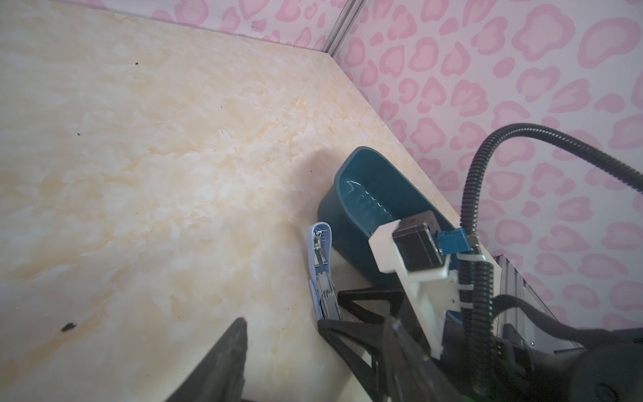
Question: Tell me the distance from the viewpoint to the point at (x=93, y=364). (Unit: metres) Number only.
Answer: 0.142

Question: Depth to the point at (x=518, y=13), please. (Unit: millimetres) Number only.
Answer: 469

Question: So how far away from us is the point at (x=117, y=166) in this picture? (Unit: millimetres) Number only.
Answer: 208

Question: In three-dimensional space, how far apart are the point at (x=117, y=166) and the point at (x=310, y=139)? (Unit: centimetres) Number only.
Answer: 26.8

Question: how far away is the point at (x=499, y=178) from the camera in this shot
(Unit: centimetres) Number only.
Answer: 57.2

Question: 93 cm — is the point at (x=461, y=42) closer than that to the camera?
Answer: Yes.

